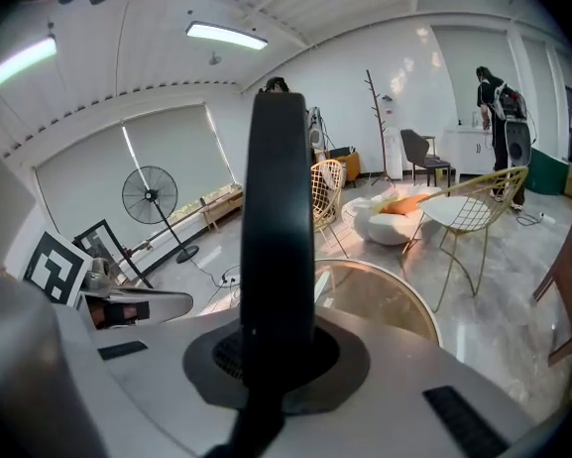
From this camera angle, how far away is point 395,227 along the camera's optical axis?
2.612 ft

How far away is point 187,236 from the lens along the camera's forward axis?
2.44 metres

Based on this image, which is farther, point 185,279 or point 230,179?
point 230,179

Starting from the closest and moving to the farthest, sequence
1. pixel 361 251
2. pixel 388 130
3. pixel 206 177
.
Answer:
1. pixel 361 251
2. pixel 388 130
3. pixel 206 177

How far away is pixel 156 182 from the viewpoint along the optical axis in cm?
157.6

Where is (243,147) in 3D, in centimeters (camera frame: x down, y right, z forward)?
(-194.7, -100.5, 322.7)

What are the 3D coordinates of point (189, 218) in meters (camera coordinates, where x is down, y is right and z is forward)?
(-0.190, -1.788, 2.499)

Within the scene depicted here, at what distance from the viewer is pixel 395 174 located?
6.898ft

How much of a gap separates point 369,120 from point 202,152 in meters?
3.23

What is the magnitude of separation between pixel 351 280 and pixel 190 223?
2.80 metres

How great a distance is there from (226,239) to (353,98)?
3.15 metres

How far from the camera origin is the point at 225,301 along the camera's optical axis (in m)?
1.05

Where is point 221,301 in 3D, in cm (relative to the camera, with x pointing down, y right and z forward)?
(57.8, -50.4, 106.3)

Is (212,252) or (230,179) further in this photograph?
(230,179)

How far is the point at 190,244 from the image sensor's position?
7.903 ft

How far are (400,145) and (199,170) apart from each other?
3.63m

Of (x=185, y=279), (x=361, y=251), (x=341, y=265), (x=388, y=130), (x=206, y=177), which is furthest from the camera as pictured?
(x=206, y=177)

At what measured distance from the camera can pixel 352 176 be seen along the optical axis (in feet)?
7.69

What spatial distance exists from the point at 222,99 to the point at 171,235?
123.86 inches

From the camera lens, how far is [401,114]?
163.0 centimetres

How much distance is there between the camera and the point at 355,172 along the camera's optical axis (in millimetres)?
2415

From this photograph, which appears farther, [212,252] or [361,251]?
[212,252]

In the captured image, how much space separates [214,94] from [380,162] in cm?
373.4
